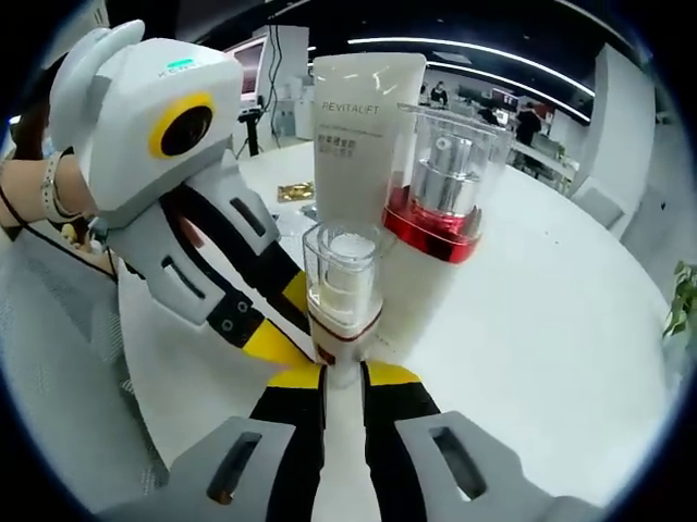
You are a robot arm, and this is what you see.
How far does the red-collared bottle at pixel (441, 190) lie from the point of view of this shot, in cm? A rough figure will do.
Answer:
7
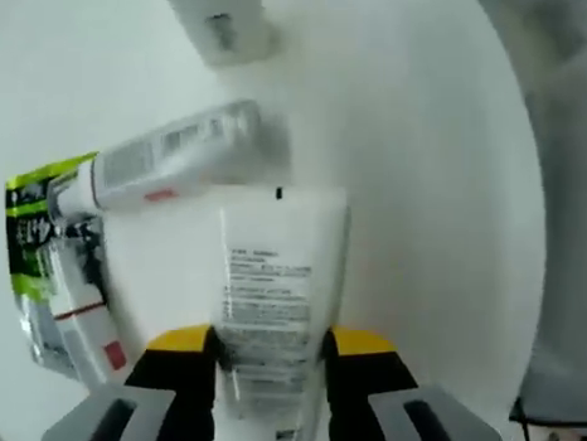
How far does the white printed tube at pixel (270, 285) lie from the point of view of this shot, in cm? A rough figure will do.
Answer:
11
